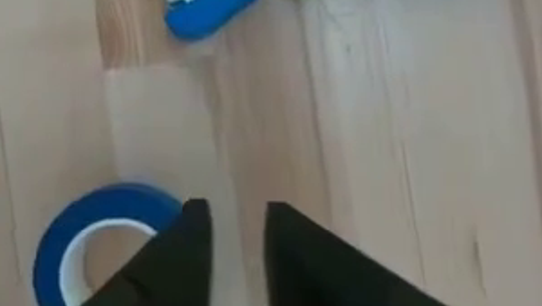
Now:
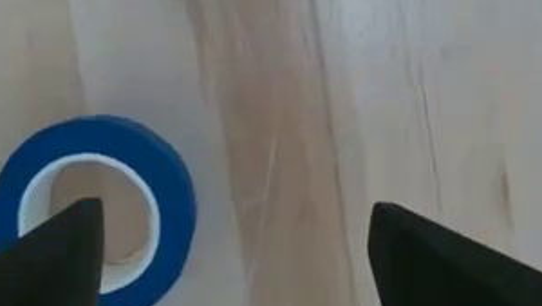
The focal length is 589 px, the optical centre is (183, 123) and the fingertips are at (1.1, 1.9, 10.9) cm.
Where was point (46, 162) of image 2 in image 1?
[84, 225]
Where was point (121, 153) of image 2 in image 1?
[149, 218]
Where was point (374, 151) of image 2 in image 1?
[364, 217]
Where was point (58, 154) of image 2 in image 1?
[95, 219]
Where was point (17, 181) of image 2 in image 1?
[59, 241]
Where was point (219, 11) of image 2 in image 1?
[232, 96]
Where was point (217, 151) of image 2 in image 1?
[230, 216]
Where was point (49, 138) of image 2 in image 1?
[88, 204]
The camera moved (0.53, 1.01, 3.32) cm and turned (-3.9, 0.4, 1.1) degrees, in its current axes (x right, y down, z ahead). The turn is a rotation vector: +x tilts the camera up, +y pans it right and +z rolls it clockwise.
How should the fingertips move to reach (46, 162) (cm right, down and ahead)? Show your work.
In image 1: (84, 225)
Lens distortion: small
Corrected for the turn = (84, 225) rotated by (3.9, -0.4, -1.1) degrees = (82, 186)
Shift in x = 82 − 46 = 36 px
Pixels from centre = 82 − 183 = -101 px
Depth = (focal length × move right − pixels from centre × move ahead) / shift = (589 × 0.53 − (-101) × 3.32) / 36 = (312.17 − (-335.32)) / 36 = 647.49 / 36 = 18.0 cm
Right of the camera = (x − centre x) × depth / focal length = (46 − 183) × 18.0 / 589 = -4.2 cm
Down from the camera = (y − centre y) × depth / focal length = (162 − 123) × 18.0 / 589 = 1.2 cm
Offset = (right, down, depth) − fingertips = (-4.2, 1.2, 18.0) − (1.1, 1.9, 10.9) = (-5.3, -0.7, 7.1) cm
Would the fingertips close on that exact spot? no
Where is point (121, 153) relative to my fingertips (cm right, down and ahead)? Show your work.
In image 1: (149, 218)
Lens distortion: small
Corrected for the turn = (149, 218) rotated by (3.9, -0.4, -1.1) degrees = (147, 178)
Shift in x = 147 − 121 = 26 px
Pixels from centre = 147 − 183 = -36 px
Depth = (focal length × move right − pixels from centre × move ahead) / shift = (589 × 0.53 − (-36) × 3.32) / 26 = (312.17 − (-119.52)) / 26 = 431.69 / 26 = 16.6 cm
Right of the camera = (x − centre x) × depth / focal length = (121 − 183) × 16.6 / 589 = -1.7 cm
Down from the camera = (y − centre y) × depth / focal length = (153 − 123) × 16.6 / 589 = 0.8 cm
Offset = (right, down, depth) − fingertips = (-1.7, 0.8, 16.6) − (1.1, 1.9, 10.9) = (-2.8, -1.1, 5.7) cm
Would the fingertips close on that exact spot? no
